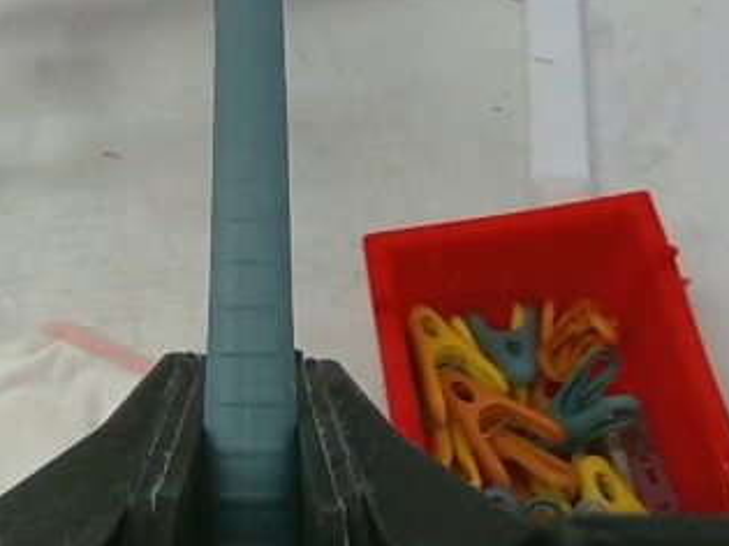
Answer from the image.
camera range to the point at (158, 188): 50.3 centimetres.
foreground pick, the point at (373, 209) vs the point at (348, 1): The point at (373, 209).
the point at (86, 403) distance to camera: 43.1 centimetres.
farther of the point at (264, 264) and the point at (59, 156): The point at (59, 156).
